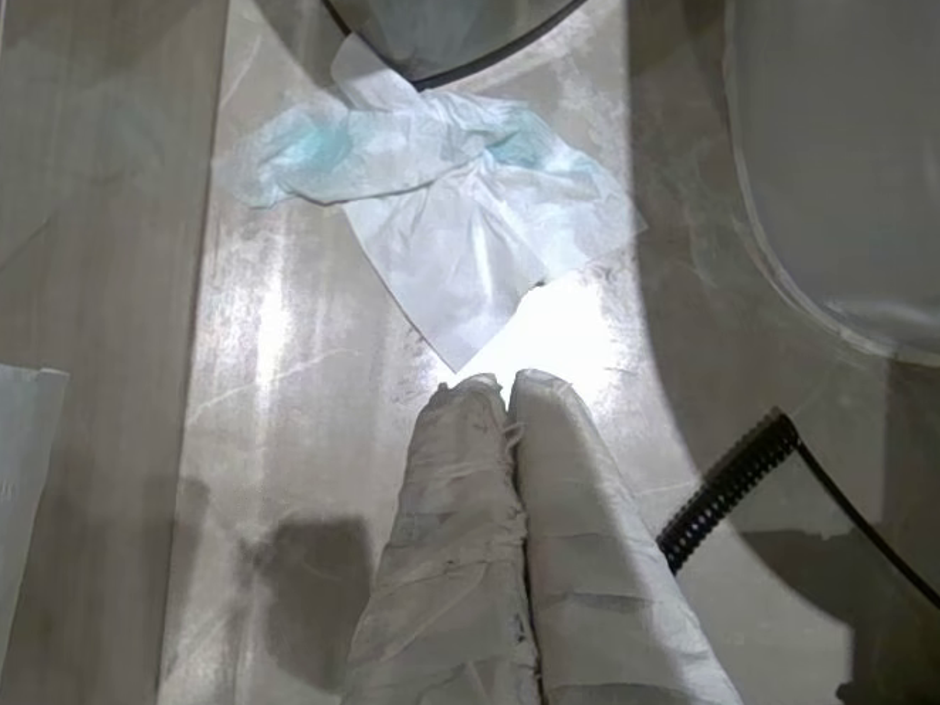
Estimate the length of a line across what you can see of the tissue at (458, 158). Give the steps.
Real span ≈ 13.9 cm
Edges: (373, 266), (505, 100)
Span in the image = √((505 - 373)² + (266 - 100)²) = 212 px
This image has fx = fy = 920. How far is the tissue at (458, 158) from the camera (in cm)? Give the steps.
Distance from the camera = focal length · real span / span in the image = 920 · 13.9 / 212 = 60.3 cm
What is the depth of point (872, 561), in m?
0.61
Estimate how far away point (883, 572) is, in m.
0.61
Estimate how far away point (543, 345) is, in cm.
61.1
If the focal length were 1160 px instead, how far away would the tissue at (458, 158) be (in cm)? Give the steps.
Distance from the camera = focal length · real span / span in the image = 1160 · 13.9 / 212 = 76.1 cm
